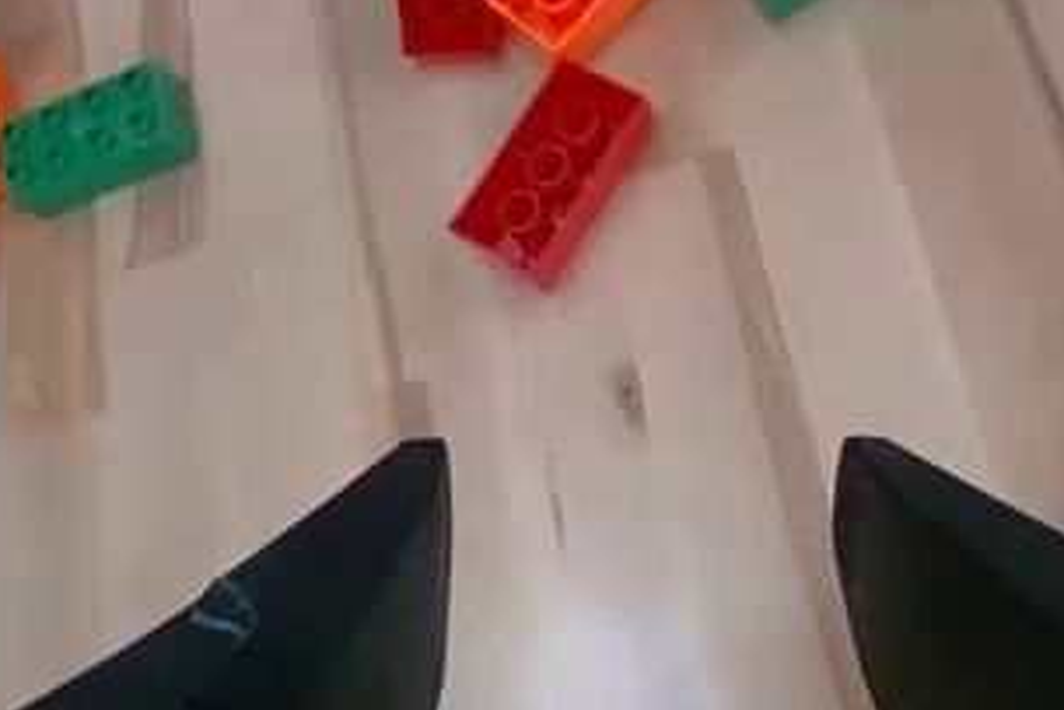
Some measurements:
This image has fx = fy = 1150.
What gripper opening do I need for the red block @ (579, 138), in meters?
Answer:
0.035 meters
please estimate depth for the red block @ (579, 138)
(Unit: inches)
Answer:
13.4 inches
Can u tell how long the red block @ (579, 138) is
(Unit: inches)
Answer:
2.5 inches
